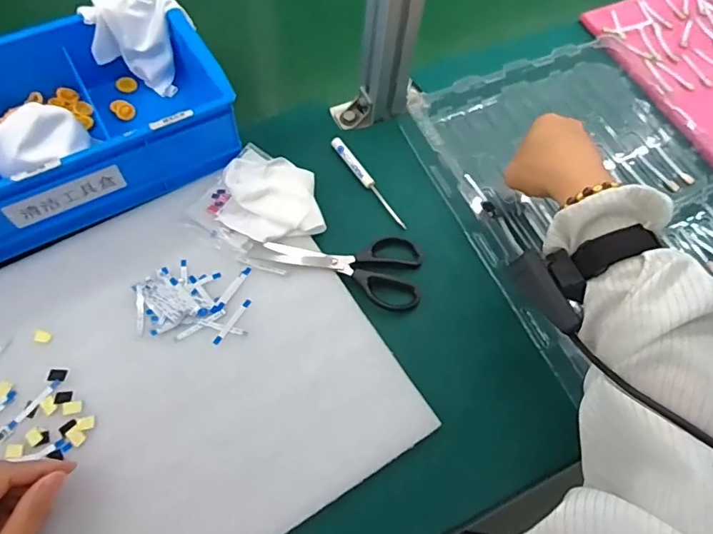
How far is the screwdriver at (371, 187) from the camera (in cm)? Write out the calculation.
Edge pixels: (333, 138), (406, 229)
Actual size across the line of sight ~ 12.4 cm
Apparent size = sqrt((406 - 333)**2 + (229 - 138)**2) = 117 px
Focal length ~ 510 px
Distance from the camera = focal length * actual size / apparent size = 510 * 12.4 / 117 = 54.1 cm
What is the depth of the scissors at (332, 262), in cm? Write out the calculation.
Edge pixels: (253, 246), (413, 309)
Actual size across the line of sight ~ 16.8 cm
Apparent size = sqrt((413 - 253)**2 + (309 - 246)**2) = 172 px
Distance from the camera = focal length * actual size / apparent size = 510 * 16.8 / 172 = 49.8 cm
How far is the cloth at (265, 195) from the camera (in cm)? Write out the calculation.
Edge pixels: (217, 219), (323, 219)
Actual size across the line of sight ~ 10.7 cm
Apparent size = 323 - 217 = 106 px
Distance from the camera = focal length * actual size / apparent size = 510 * 10.7 / 106 = 51.5 cm
